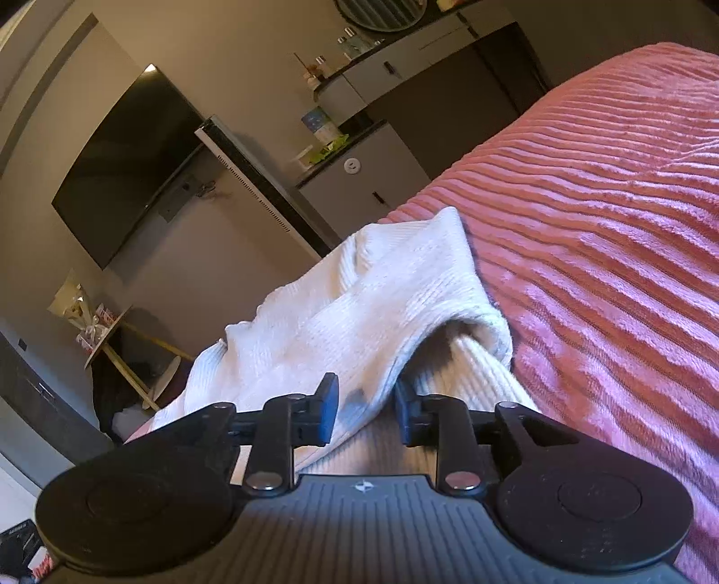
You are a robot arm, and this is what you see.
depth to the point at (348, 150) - 41.4 inches.
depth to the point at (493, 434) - 3.2 inches.
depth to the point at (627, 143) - 5.7 inches.
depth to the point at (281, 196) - 49.2 inches.
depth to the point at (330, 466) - 5.2 inches.
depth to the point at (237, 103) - 47.5 inches.
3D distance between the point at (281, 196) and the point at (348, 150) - 13.8 inches.
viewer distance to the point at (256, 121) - 49.7 inches.
